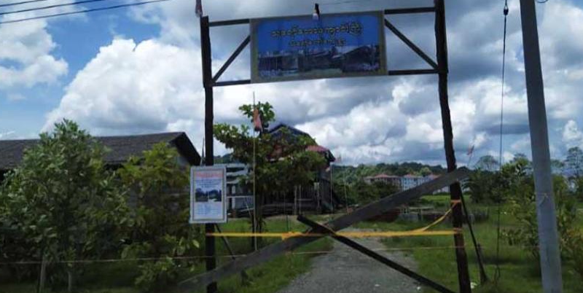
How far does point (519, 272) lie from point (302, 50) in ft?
23.0

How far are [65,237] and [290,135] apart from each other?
18.5 feet

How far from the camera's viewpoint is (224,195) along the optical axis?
8307mm

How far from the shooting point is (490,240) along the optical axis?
1664 cm

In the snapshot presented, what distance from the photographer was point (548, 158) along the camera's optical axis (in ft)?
17.9

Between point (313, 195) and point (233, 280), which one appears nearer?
point (233, 280)

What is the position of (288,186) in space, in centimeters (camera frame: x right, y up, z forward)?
(-6, -100, 1348)

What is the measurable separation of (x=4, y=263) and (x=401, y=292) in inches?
324

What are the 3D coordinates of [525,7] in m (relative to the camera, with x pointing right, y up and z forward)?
(2.37, 1.40, 5.47)

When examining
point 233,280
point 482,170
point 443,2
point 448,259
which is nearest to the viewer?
point 443,2

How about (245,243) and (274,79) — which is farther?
(245,243)

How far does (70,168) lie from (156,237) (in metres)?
2.22

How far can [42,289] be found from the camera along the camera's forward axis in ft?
34.4

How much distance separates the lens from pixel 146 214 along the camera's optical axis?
1071cm

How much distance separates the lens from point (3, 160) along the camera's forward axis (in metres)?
19.6

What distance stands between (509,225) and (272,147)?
1270cm

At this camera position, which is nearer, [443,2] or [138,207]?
[443,2]

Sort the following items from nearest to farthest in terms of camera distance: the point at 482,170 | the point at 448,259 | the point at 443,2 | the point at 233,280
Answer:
the point at 443,2 → the point at 233,280 → the point at 448,259 → the point at 482,170

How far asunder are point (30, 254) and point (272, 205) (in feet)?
65.7

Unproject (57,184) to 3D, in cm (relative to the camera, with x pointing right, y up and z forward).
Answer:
(-456, -75, 1067)

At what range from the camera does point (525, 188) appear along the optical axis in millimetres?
11403

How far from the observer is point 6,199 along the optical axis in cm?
1161

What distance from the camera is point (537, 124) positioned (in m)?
5.45
